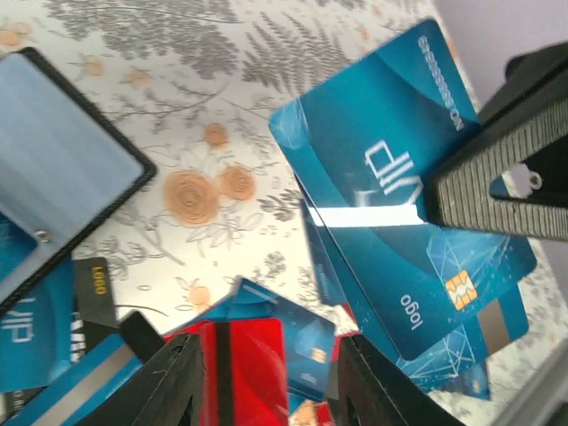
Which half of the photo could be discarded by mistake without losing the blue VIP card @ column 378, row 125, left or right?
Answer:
left
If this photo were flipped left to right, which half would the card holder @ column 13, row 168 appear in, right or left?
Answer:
right
